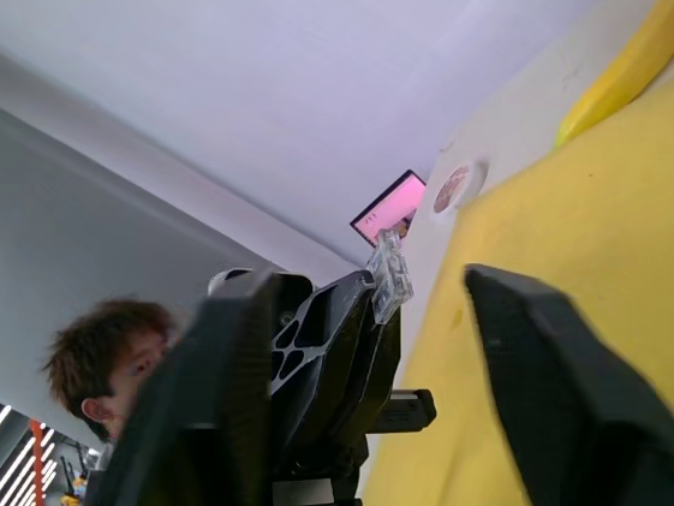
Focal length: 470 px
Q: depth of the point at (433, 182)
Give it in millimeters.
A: In camera coordinates, the point at (433, 182) has a depth of 795mm.
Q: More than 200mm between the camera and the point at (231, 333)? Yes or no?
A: No
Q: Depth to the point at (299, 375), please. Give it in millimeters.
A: The range from the camera to the point at (299, 375) is 123mm.
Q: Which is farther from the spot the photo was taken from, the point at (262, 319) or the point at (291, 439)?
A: Of the point at (262, 319) and the point at (291, 439), the more remote from the camera is the point at (291, 439).
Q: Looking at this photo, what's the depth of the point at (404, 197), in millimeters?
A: The distance between the camera and the point at (404, 197) comes out to 1104mm.
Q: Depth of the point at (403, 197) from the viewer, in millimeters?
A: Measured from the camera, the point at (403, 197) is 1107mm away.
